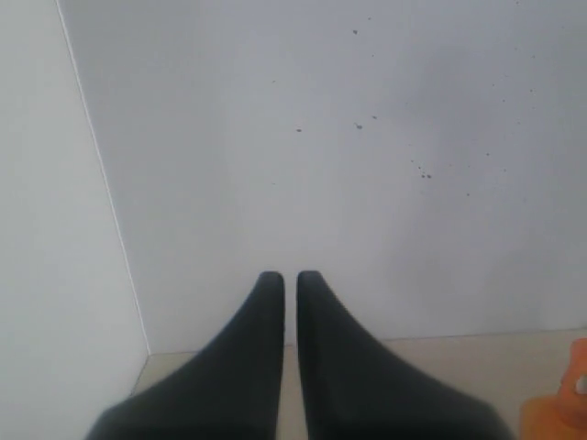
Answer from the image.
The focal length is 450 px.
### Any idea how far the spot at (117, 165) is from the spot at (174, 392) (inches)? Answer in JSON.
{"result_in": 27.6}

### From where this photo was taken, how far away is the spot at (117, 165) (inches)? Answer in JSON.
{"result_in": 27.9}

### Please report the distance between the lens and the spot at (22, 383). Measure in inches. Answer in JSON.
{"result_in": 20.5}

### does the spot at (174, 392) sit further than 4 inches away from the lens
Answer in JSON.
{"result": false}

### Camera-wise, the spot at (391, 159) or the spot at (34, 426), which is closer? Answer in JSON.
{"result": "spot at (34, 426)"}

